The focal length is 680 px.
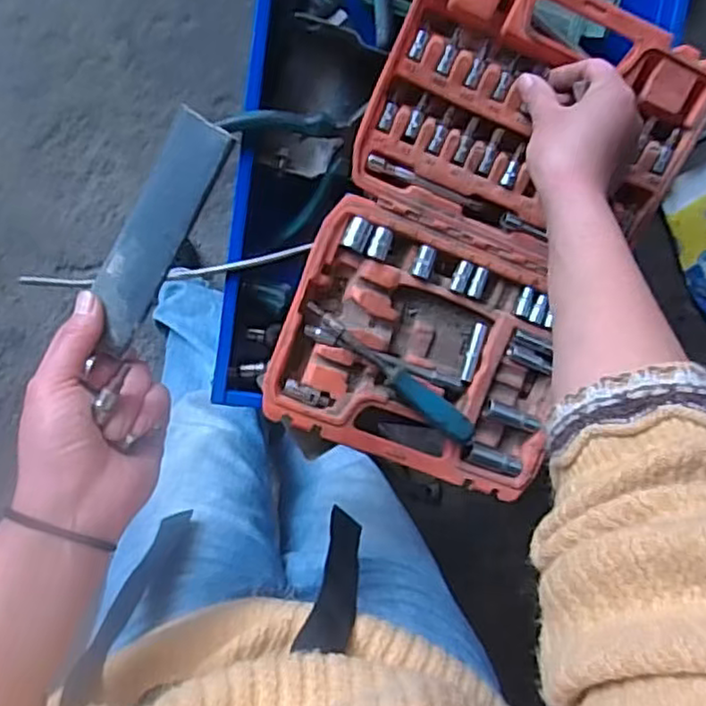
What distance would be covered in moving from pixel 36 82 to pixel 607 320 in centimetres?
112.7

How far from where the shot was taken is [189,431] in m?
0.792

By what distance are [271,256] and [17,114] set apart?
86.5cm

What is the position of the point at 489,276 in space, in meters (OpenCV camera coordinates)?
(0.111, -0.063, 0.555)

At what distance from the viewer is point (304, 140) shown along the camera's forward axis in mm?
582

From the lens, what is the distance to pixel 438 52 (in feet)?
1.620

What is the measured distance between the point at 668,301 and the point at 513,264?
822 mm

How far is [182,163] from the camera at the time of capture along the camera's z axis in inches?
14.34

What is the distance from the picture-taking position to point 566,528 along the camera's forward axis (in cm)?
31.5

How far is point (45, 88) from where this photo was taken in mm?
1150

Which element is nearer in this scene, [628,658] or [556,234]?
[628,658]

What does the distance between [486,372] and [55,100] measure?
97.4 cm

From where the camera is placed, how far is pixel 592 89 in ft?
1.485

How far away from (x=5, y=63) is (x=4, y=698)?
1134mm

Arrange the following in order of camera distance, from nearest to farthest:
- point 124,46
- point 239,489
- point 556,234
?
point 556,234
point 239,489
point 124,46

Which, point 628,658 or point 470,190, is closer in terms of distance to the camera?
point 628,658

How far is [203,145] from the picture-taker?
357mm

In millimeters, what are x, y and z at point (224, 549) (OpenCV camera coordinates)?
(-116, 178, 613)

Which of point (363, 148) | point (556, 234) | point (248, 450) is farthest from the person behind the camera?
point (248, 450)

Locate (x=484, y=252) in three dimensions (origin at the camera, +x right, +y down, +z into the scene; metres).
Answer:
(0.106, -0.081, 0.547)

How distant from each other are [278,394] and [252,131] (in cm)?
21.3

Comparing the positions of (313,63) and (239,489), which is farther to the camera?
(239,489)

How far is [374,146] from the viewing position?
517 millimetres
